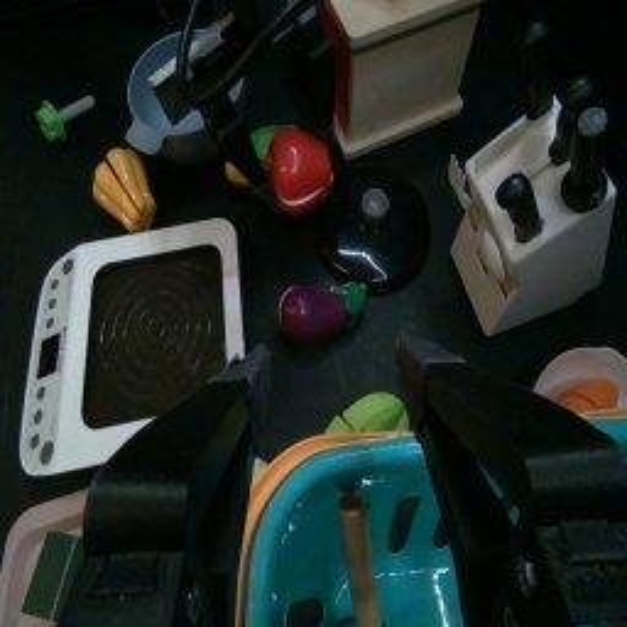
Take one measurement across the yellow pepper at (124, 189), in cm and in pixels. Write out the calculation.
Actual span ≈ 5.5 cm
Edges: (94, 200), (147, 182)
Apparent span = √((147 − 94)² + (200 − 182)²) = 56 px
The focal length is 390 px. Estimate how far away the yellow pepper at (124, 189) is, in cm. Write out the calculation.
Depth = focal length × actual span ÷ apparent span = 390 × 5.5 ÷ 56 = 38.3 cm
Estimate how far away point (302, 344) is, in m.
0.34
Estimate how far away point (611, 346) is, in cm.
34.9
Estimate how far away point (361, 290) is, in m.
0.35
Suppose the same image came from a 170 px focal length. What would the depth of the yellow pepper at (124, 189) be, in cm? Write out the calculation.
Depth = focal length × actual span ÷ apparent span = 170 × 5.5 ÷ 56 = 16.7 cm
